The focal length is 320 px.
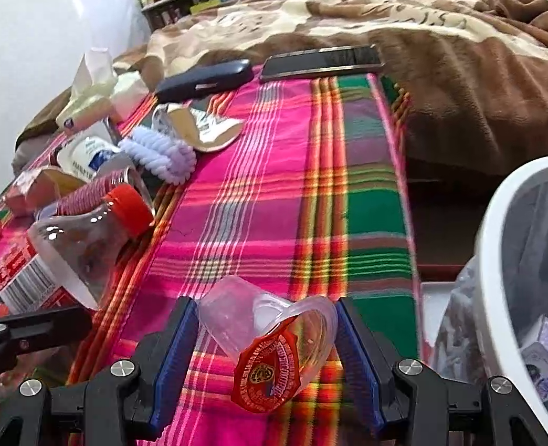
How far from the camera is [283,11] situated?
1043 mm

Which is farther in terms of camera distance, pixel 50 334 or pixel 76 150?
pixel 76 150

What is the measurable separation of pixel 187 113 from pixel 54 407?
0.236 metres

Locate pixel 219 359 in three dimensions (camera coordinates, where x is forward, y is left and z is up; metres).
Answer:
(0.146, 0.026, -0.066)

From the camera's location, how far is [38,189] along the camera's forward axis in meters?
0.240

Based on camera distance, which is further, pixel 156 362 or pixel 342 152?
pixel 342 152

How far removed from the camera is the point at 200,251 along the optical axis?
20.1 centimetres

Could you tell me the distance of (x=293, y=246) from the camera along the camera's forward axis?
18.8 centimetres

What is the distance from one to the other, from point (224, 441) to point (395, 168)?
0.199m

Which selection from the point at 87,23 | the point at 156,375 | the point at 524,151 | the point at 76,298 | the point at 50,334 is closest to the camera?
the point at 156,375

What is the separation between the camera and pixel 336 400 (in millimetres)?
120

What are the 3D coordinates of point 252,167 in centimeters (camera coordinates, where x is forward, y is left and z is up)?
(25.4, 1.7, 4.4)

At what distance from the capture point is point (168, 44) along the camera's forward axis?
87.4cm

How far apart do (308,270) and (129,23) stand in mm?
2458

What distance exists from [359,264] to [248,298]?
0.076 meters

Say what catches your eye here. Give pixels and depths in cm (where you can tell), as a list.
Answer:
- clear cup (269, 328)
- white bin (501, 213): 15.5 cm

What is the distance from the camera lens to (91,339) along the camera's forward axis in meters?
0.168

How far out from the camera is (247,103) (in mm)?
347
